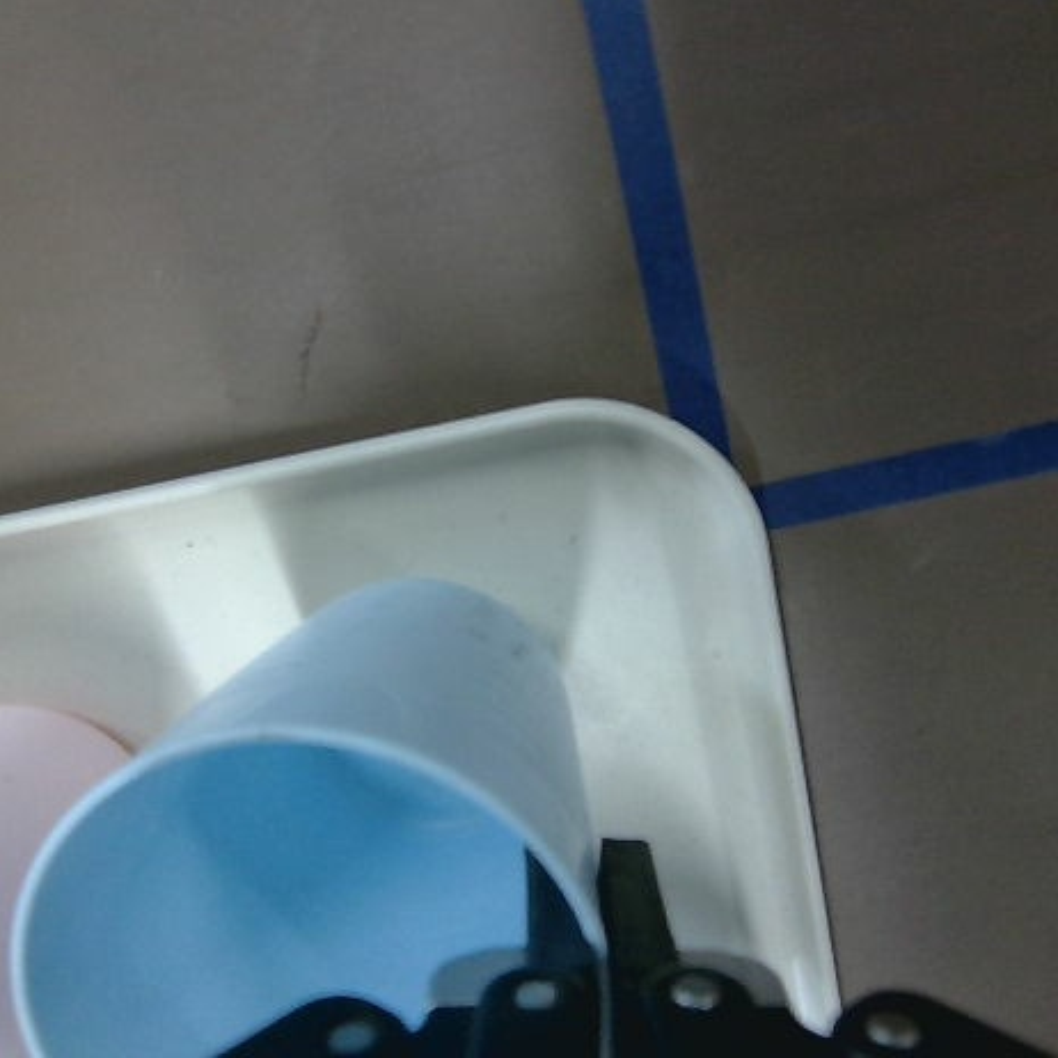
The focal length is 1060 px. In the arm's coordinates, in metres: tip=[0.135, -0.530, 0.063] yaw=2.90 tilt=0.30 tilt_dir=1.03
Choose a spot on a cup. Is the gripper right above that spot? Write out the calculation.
Cup: pixel (324, 834)
Spot straight below the gripper: (603, 675)
Error right in the picture ≈ -0.049 m
Error up in the picture ≈ -0.011 m
Picture right, in the arm's axes = (cos(yaw), sin(yaw)) = (cos(2.90), sin(2.90)) = (-0.971, 0.239)
Picture up, in the arm's axes = (-sin(yaw), cos(yaw)) = (-0.239, -0.971)
Move = error right * picture right + error up * picture up = -0.049 * (-0.971, 0.239) + (-0.011) * (-0.239, -0.971) = (0.050, -0.001) m
Goal = tip + move = (0.135, -0.530) + (0.050, -0.001) = (0.185, -0.531) m
Length of the move = sqrt(0.050^2 + (-0.001)^2) = 0.050 m
Lined up (within 0.02 m)? 0.050 >= 0.02, so no
